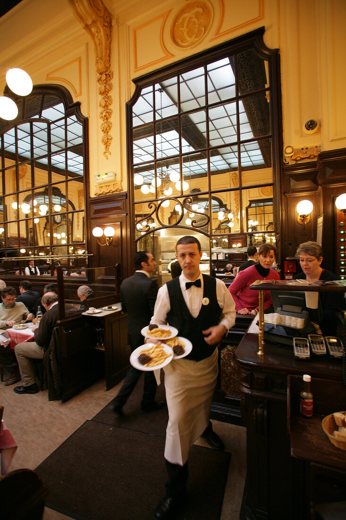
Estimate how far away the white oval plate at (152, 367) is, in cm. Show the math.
Endpoints: (129, 357), (173, 357)
Real span ≈ 30.0 cm
Span in the image = 173 - 129 = 44 px
Focal length ≈ 240 px
Depth = focal length × real span / span in the image = 240 × 30.0 / 44 = 163.6 cm
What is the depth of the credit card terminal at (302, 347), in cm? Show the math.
Endpoints: (301, 337), (301, 358)
Real span ≈ 13.1 cm
Span in the image = 358 - 337 = 21 px
Depth = focal length × real span / span in the image = 240 × 13.1 / 21 = 149.7 cm
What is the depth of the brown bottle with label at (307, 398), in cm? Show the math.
Endpoints: (306, 374), (306, 417)
Real span ≈ 23.1 cm
Span in the image = 417 - 374 = 43 px
Depth = focal length × real span / span in the image = 240 × 23.1 / 43 = 128.9 cm
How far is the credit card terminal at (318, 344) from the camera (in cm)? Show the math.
Endpoints: (317, 334), (317, 355)
Real span ≈ 13.0 cm
Span in the image = 355 - 334 = 21 px
Depth = focal length × real span / span in the image = 240 × 13.0 / 21 = 148.6 cm
